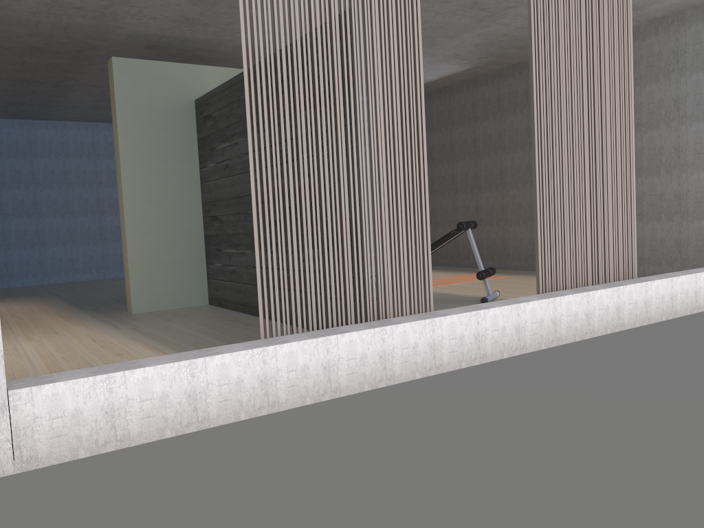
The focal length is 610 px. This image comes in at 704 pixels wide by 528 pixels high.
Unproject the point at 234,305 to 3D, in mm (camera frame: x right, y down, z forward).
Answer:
(-1140, 402, 5893)

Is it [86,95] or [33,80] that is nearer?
[33,80]

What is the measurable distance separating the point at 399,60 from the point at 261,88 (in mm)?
1884

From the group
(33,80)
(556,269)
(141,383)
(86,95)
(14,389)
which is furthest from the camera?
(86,95)

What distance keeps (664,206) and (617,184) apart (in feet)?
8.40

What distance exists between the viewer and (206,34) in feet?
20.3

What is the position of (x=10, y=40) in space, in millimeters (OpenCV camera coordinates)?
(-3387, -2213, 6049)

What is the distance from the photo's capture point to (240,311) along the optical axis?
227 inches

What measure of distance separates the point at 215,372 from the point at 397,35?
2.10m

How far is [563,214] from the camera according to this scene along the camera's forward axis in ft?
13.8

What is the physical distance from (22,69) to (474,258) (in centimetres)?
641

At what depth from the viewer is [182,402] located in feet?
8.44

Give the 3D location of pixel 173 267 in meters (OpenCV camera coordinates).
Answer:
(-1.84, 0.04, 6.28)

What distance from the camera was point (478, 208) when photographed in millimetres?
8992

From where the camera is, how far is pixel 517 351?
3673 mm

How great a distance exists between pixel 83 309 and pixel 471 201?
18.0 feet

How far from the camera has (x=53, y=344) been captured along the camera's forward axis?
4.61 m

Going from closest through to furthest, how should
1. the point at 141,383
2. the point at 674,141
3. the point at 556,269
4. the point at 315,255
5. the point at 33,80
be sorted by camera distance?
the point at 141,383
the point at 315,255
the point at 556,269
the point at 674,141
the point at 33,80

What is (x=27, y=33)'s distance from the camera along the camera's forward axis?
5852mm

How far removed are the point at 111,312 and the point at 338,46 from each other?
4.25 metres

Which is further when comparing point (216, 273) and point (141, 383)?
point (216, 273)

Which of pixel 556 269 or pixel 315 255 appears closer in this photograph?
pixel 315 255

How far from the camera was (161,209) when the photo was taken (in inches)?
244
